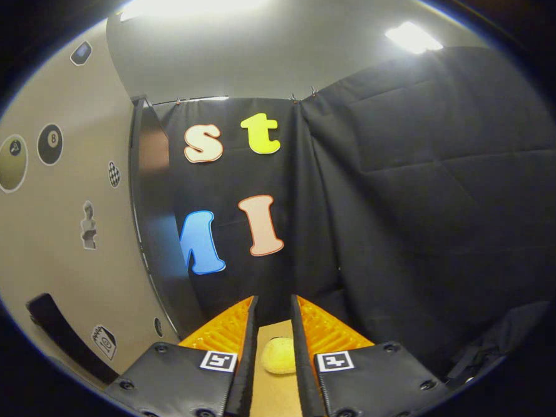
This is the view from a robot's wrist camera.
The spot at (231, 223) or the spot at (274, 134), which one's closer? the spot at (231, 223)
Identify whichever of the spot at (220, 133) and the spot at (381, 258) lies farther from the camera. the spot at (220, 133)
Estimate depth: the spot at (247, 258). (in centimeters) 88.3 cm
how far apart the spot at (274, 134) and the spot at (247, 258)
(in centimeters) 74.2 cm
please estimate depth for the spot at (238, 118)
(in centimeters) 97.5 cm
depth from camera for the spot at (164, 111)
(in centimeters) 83.7 cm
How far would I have to move to get from the spot at (381, 258) to the spot at (220, 133) in a straight line in centimeters? 99.5 cm
